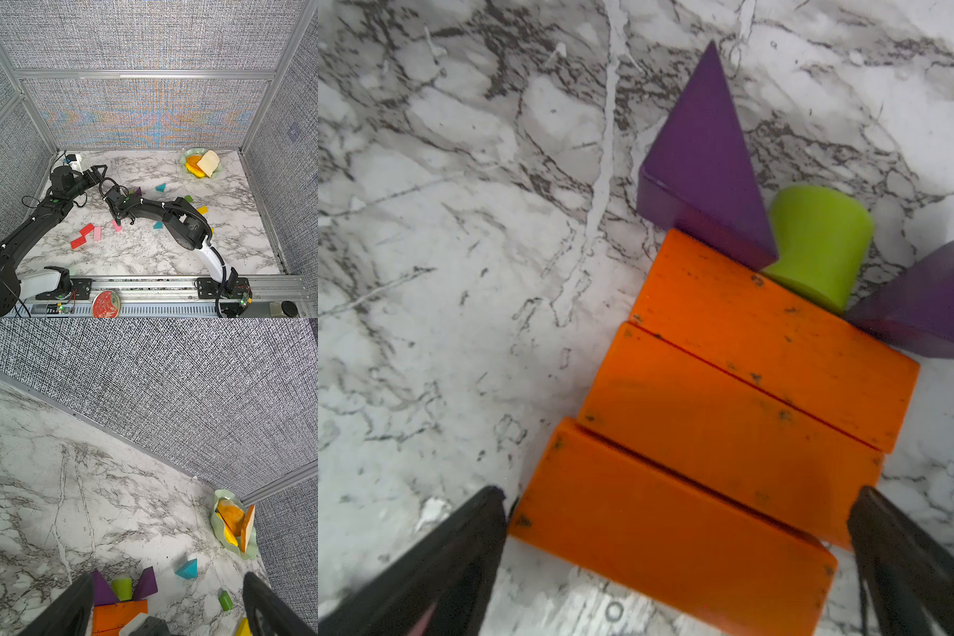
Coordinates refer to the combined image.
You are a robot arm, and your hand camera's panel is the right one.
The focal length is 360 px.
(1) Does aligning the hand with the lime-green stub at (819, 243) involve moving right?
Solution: yes
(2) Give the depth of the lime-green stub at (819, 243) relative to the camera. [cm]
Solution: 11
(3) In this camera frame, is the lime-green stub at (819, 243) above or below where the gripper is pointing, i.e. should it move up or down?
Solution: up
